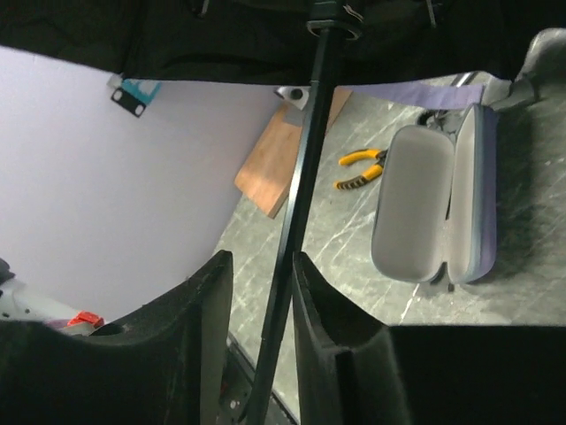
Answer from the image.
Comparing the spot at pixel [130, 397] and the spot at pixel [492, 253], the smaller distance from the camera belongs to the spot at pixel [130, 397].
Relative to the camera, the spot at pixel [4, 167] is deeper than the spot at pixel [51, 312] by 0.183 m.
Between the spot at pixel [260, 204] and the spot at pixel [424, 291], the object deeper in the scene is the spot at pixel [260, 204].
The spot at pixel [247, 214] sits 0.786 m from the camera.
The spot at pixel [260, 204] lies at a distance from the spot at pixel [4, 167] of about 0.457 m.
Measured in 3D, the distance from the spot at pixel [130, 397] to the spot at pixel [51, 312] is 0.510 m.
